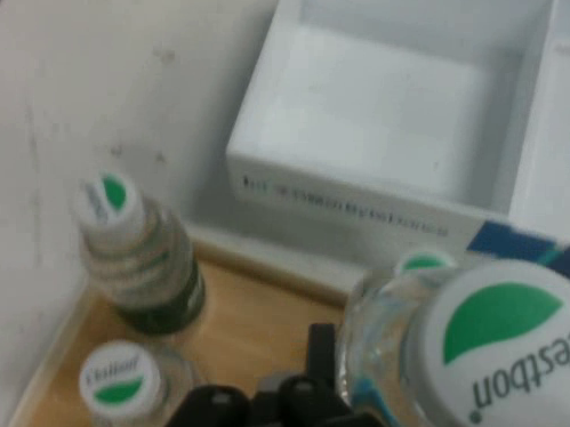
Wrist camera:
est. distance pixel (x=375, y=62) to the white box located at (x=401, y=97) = 4 cm
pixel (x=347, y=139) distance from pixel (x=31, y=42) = 27 cm
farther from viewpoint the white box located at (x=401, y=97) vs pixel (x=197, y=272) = the white box located at (x=401, y=97)
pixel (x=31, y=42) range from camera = 59 cm
